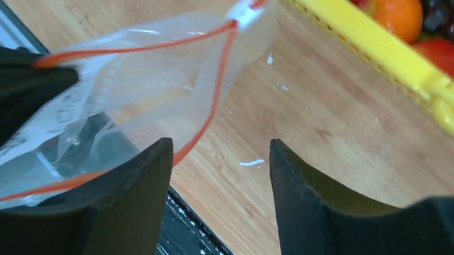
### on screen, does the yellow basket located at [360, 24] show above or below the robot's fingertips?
In the photo, the yellow basket located at [360, 24] is above the robot's fingertips.

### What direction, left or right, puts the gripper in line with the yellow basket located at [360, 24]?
Relative to my fingers, the yellow basket located at [360, 24] is on my right.

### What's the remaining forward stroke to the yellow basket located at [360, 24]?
The remaining forward travel before the fingers are even with the yellow basket located at [360, 24] is 44mm.

